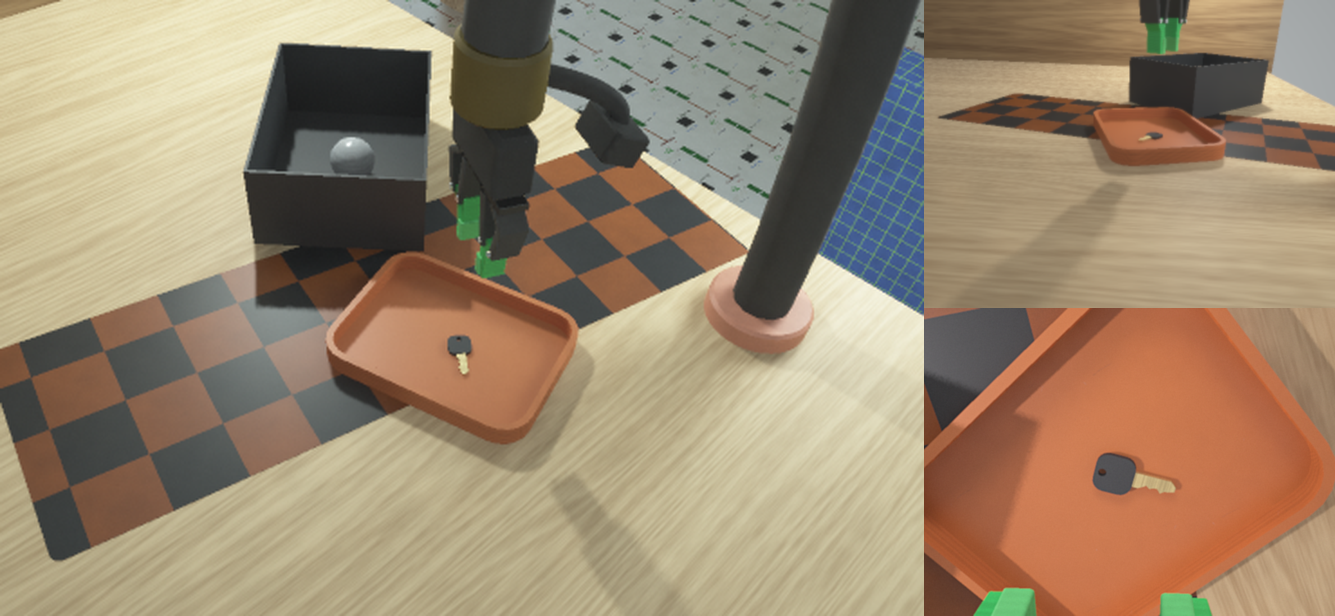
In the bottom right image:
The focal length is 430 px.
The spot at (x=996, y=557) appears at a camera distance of 23.0 cm.
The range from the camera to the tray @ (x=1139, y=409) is 19.5 cm.
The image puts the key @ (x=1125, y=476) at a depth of 20.5 cm.
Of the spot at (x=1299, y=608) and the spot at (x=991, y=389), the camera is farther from the spot at (x=1299, y=608).
